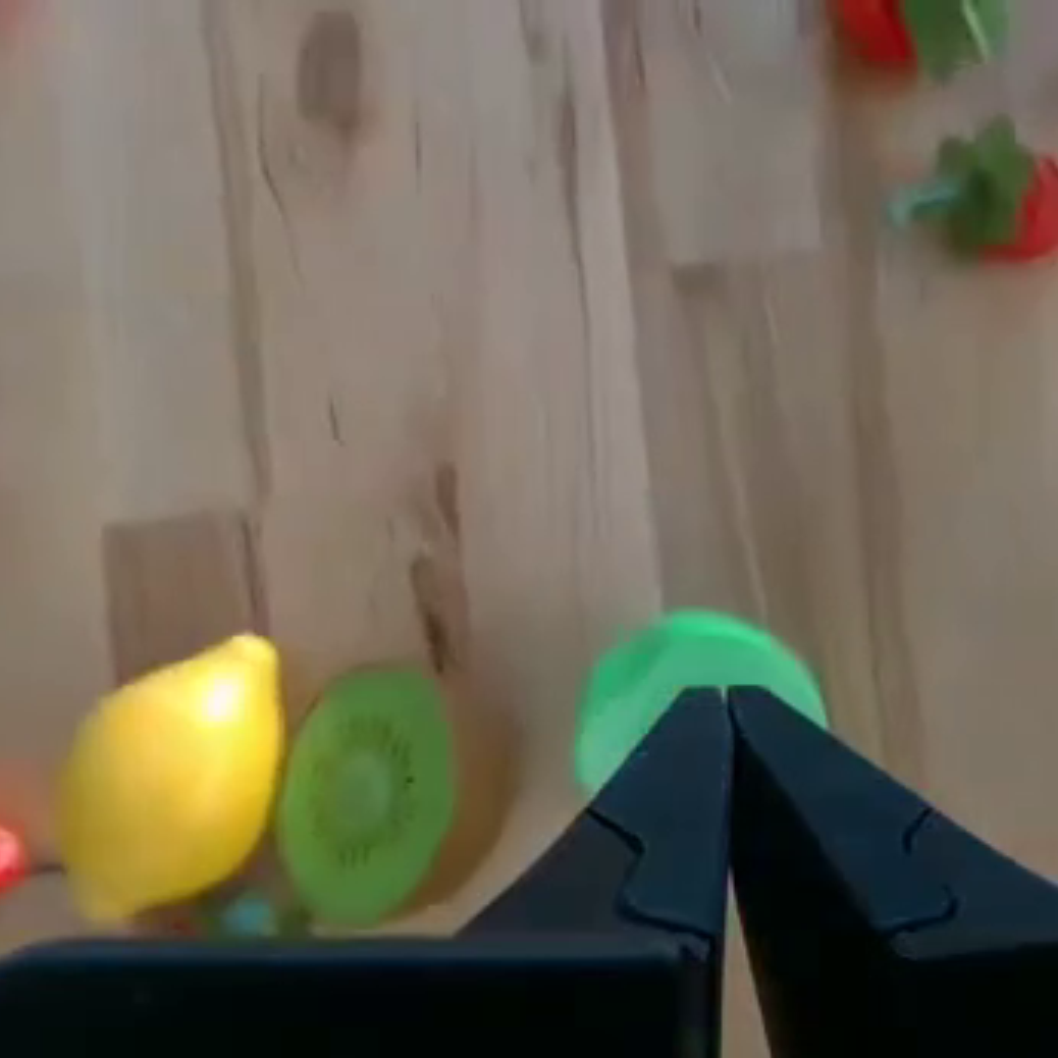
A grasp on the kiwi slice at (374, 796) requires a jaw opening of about 0.04 m.
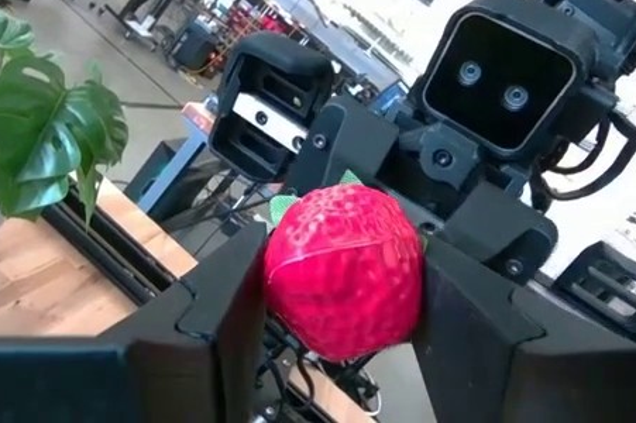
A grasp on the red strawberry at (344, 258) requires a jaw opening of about 0.03 m.
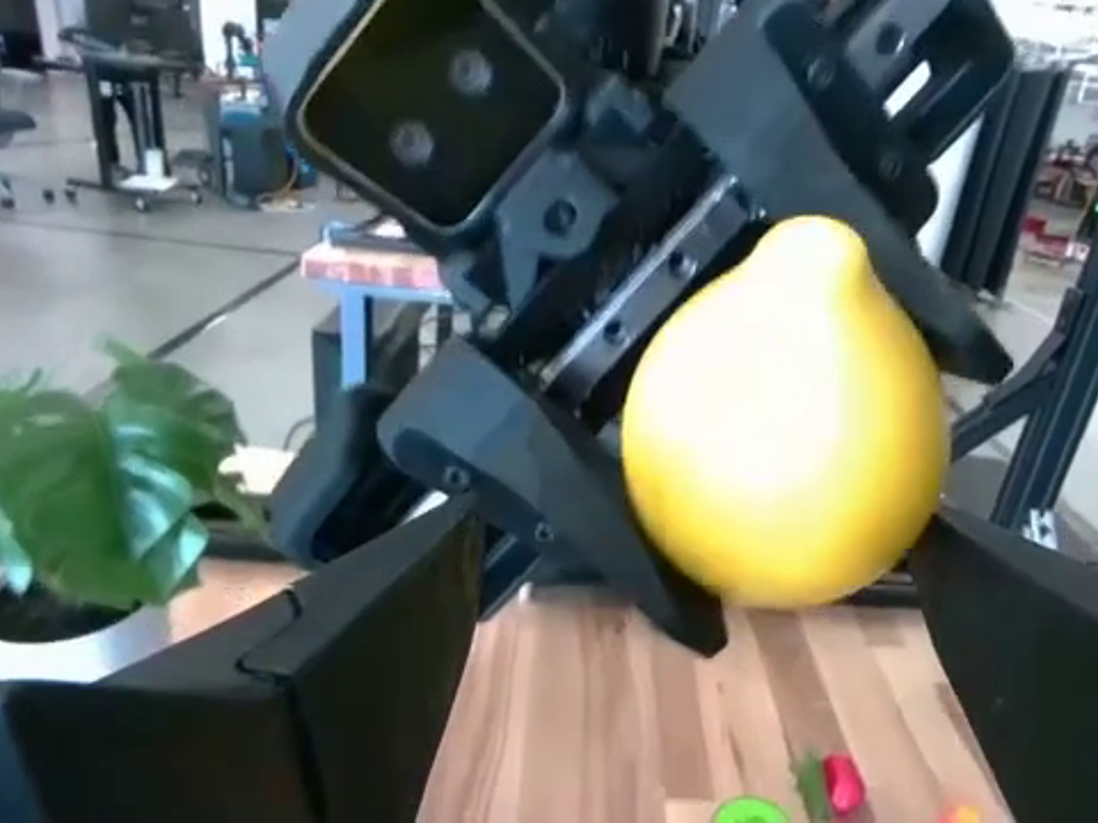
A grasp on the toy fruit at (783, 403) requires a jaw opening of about 0.04 m.
